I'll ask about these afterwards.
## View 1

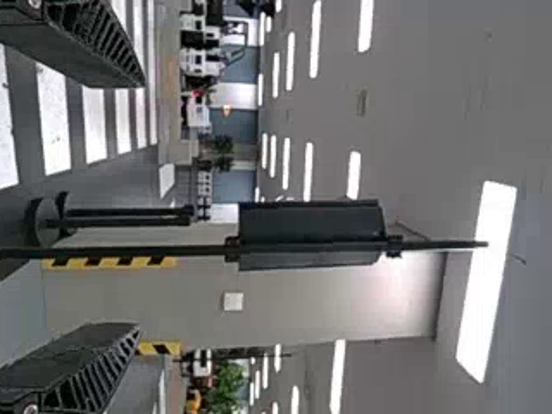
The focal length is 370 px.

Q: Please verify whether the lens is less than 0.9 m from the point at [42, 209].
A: no
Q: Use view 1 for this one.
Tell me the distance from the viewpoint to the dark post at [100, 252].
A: 1.57 m
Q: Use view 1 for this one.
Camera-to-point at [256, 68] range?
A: 11.71 m
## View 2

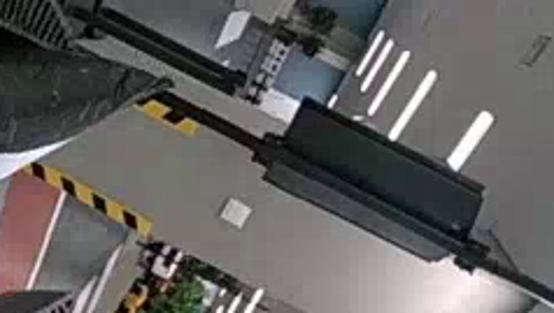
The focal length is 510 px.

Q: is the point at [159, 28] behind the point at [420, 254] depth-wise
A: yes
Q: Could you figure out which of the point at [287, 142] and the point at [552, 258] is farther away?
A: the point at [552, 258]
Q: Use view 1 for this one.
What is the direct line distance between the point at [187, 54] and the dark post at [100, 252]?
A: 7.66 m
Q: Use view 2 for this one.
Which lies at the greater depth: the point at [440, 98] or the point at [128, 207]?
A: the point at [440, 98]
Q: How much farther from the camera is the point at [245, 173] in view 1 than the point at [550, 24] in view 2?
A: 8.32 m
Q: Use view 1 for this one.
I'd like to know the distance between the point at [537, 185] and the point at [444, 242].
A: 0.62 m
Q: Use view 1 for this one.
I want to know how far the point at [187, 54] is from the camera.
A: 8.24 m
